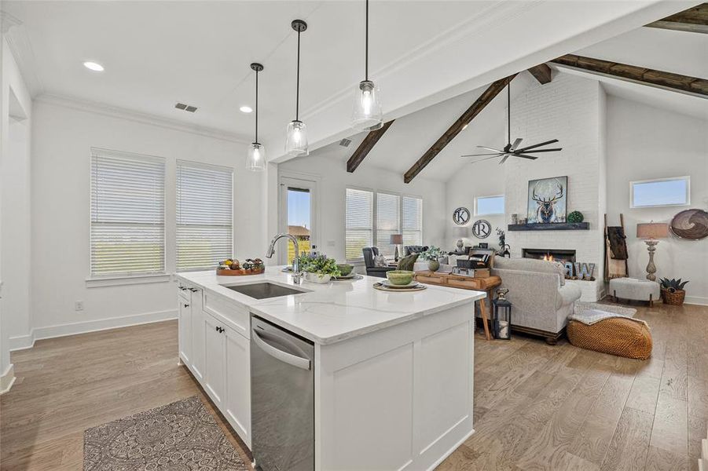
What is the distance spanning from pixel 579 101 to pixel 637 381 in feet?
18.6

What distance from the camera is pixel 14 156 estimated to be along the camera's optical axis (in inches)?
134

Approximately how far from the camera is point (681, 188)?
5816 millimetres

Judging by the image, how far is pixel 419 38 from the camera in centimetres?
279

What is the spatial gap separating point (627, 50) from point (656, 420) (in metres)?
4.48

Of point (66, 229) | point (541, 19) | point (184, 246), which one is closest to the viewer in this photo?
point (541, 19)

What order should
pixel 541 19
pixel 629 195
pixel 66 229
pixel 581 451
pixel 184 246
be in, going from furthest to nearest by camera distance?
pixel 629 195 > pixel 184 246 > pixel 66 229 > pixel 541 19 > pixel 581 451

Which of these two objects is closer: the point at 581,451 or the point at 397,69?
the point at 581,451

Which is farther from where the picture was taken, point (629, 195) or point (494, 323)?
point (629, 195)

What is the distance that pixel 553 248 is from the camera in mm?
6617

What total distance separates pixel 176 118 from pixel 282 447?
4737 millimetres

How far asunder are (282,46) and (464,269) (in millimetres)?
3073

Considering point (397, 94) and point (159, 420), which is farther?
point (397, 94)

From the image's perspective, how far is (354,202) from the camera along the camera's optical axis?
7.67 m

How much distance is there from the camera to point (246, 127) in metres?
5.07

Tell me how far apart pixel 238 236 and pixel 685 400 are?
5.49 metres

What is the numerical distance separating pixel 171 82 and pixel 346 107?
1.99 metres

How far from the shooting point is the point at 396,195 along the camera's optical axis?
8.75 meters

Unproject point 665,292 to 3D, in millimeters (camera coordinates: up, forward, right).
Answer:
(-999, 5637, 5473)

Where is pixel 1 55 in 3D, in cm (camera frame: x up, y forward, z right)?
(131, 234, -257)

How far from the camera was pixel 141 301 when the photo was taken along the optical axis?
14.8ft

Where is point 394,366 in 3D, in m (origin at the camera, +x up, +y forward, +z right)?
(-0.60, 1.47, 0.18)

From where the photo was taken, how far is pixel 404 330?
4.95ft
